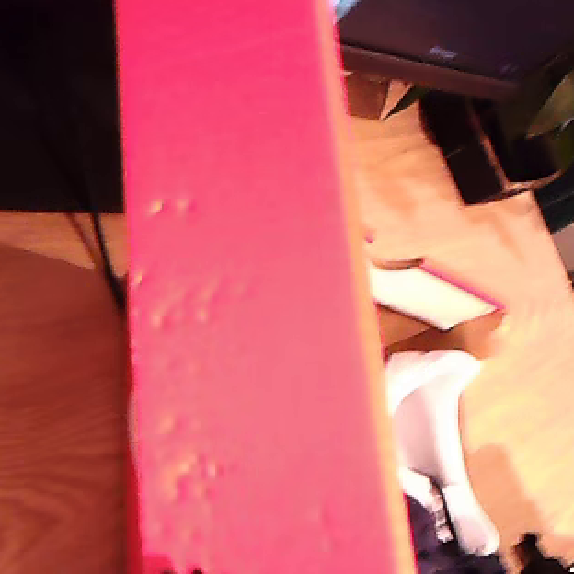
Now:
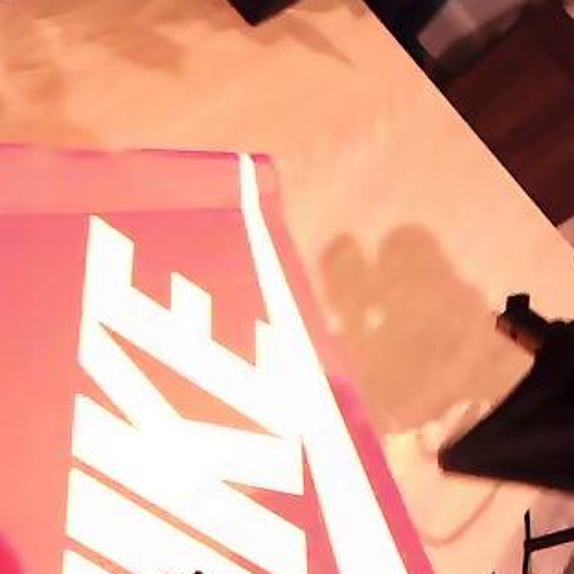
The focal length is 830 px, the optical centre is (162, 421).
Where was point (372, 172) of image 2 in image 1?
[523, 352]
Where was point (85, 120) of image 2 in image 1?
hidden
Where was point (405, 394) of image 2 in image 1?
[513, 539]
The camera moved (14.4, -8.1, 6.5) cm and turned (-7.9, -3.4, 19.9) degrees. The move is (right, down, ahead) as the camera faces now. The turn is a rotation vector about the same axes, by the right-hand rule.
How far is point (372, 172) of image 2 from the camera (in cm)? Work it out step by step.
In image 1: (523, 352)
Lens distortion: small
With the camera's turn undone = (523, 352) rotated by (7.9, 3.4, -19.9) degrees = (526, 97)
Parallax in x = 526 - 372 = 154 px
Pixels from centre = 526 - 162 = 364 px
Depth = (focal length * move right - pixels from centre * move ahead) / parallax = (830 * 14.4 - 364 * 6.5) / 154 = (11952 - 2366) / 154 = 9586 / 154 = 62.2 cm
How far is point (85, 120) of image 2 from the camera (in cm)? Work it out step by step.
In image 1: hidden, so can't triangulate
Estimated depth ≈ 52.0 cm
